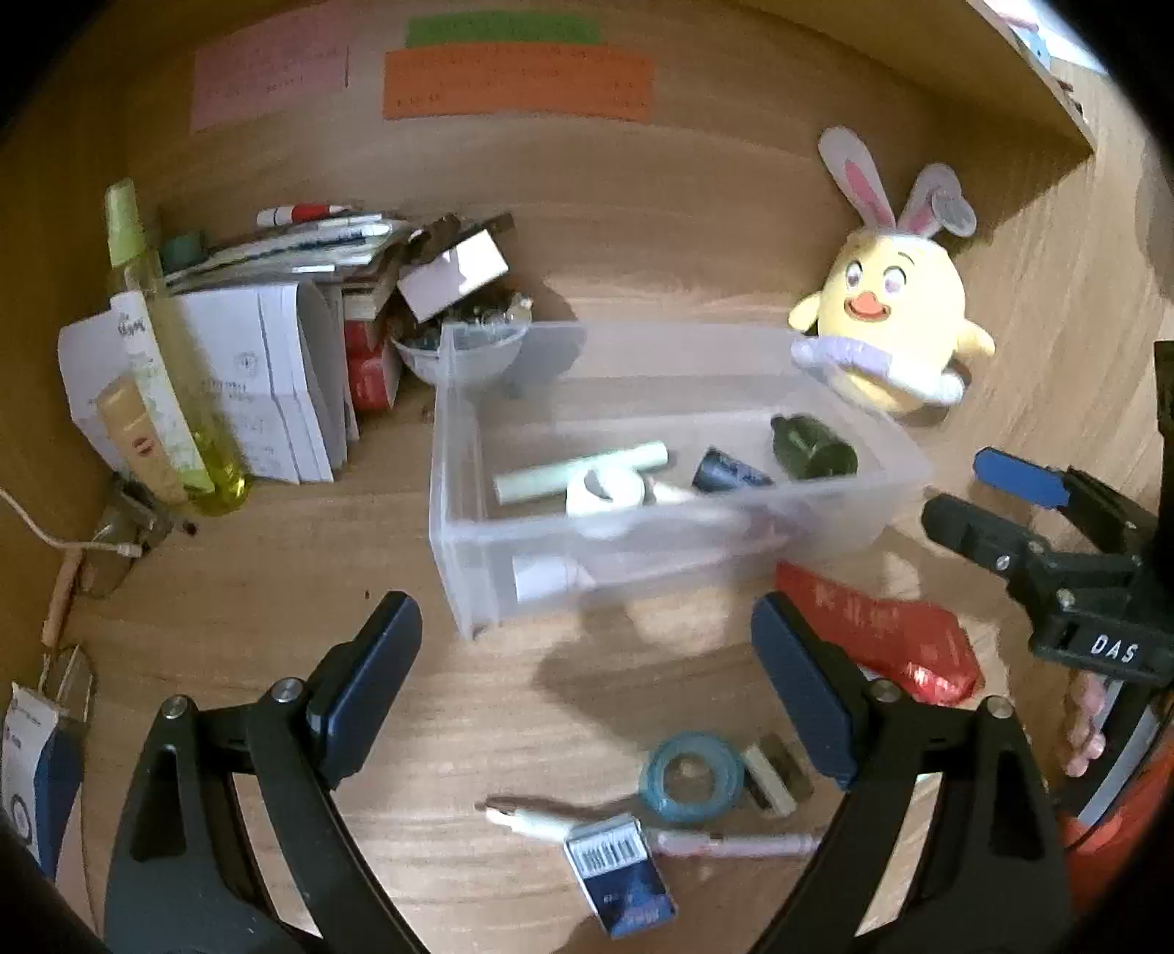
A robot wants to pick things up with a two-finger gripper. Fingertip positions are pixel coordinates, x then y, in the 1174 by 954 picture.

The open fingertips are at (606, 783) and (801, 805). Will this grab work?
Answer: Yes

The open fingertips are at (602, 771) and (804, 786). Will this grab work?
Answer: Yes

